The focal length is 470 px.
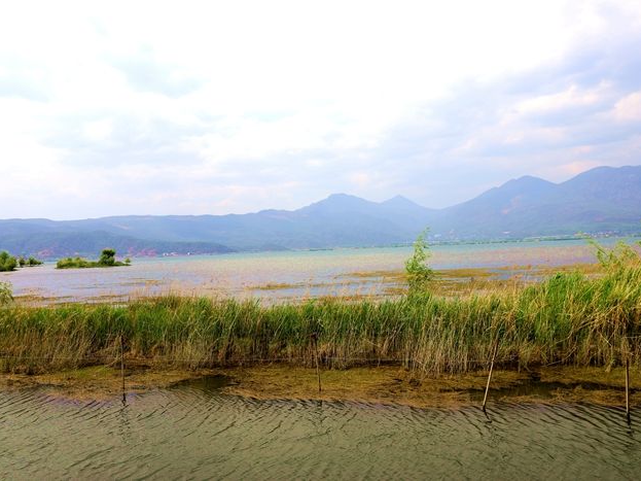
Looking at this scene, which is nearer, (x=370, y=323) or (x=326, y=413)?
(x=326, y=413)

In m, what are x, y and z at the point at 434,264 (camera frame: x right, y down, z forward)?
(18.65, 3.90, 76.48)

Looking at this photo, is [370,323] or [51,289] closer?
[370,323]

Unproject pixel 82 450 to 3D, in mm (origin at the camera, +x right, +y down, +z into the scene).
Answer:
(-4682, 4141, 9285)

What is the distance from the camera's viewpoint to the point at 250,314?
1601 centimetres

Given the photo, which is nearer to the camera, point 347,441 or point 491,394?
point 347,441

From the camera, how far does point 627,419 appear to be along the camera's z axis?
9823 millimetres

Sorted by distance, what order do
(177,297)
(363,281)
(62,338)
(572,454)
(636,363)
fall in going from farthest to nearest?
(363,281) > (177,297) > (62,338) > (636,363) > (572,454)

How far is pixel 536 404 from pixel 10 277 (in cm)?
8358

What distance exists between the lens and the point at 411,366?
47.3ft

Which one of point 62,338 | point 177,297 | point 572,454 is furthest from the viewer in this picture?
point 177,297

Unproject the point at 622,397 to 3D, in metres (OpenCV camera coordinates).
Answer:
(7.26, 3.76, 11.21)

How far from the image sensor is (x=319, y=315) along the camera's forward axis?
51.3 feet

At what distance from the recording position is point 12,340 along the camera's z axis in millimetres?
16646

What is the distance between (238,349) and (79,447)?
6530 millimetres

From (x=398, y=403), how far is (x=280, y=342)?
5.37 metres

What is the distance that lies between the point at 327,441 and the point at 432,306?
6.95m

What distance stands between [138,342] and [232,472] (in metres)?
9.36

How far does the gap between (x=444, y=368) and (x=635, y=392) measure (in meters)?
4.68

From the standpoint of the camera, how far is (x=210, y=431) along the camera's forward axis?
33.2 feet

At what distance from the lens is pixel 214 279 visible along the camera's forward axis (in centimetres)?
5729

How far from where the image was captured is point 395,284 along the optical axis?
42446 mm

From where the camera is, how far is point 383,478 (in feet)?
25.9
